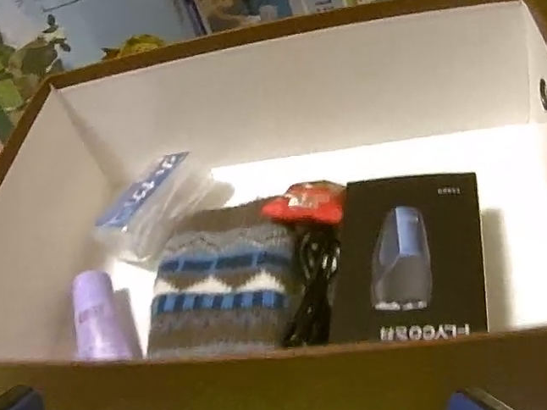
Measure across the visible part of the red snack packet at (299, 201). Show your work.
Actual size ≈ 4.7 cm
Opposite edges: (268, 200), (343, 204)
Apparent size = √((343 − 268)² + (204 − 200)²) = 75 px
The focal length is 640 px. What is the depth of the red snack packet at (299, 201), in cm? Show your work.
Distance from the camera = focal length × actual size / apparent size = 640 × 4.7 / 75 = 40.1 cm
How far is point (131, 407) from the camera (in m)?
0.27
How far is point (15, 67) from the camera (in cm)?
50.5
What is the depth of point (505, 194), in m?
0.39
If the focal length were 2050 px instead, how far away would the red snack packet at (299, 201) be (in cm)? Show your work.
Distance from the camera = focal length × actual size / apparent size = 2050 × 4.7 / 75 = 128.5 cm
